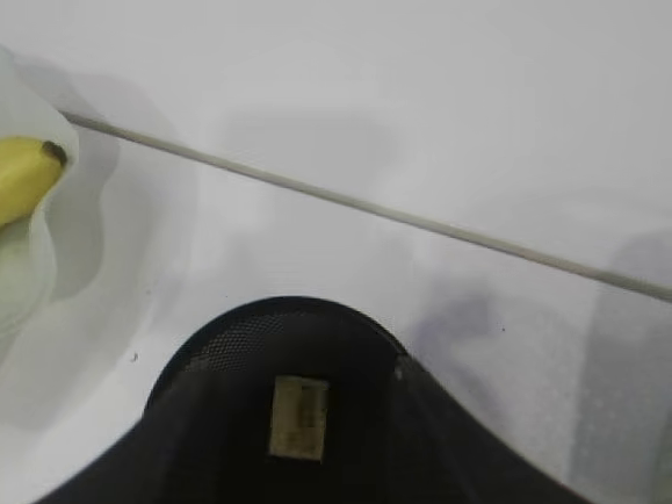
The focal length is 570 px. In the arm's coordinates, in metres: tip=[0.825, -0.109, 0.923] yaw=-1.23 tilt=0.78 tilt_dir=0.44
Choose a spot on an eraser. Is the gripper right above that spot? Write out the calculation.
Eraser: at (298, 416)
Going straight down, the gripper lands at: (321, 417)
Error right in the picture: about -0.008 m
Error up in the picture: about 0.001 m
Picture right, in the arm's axes = (cos(yaw), sin(yaw)) = (cos(-1.23), sin(-1.23)) = (0.334, -0.942)
Picture up, in the arm's axes = (-sin(yaw), cos(yaw)) = (0.942, 0.334)
Move = error right * picture right + error up * picture up = -0.008 * (0.334, -0.942) + 0.001 * (0.942, 0.334) = (-0.002, 0.008) m
New position = tip + move = (0.825, -0.109) + (-0.002, 0.008) = (0.823, -0.101) m
Distance to move = sqrt((-0.002)^2 + 0.008^2) = 0.008 m
Lined up (within 0.02 m)? 0.008 < 0.02, so yes
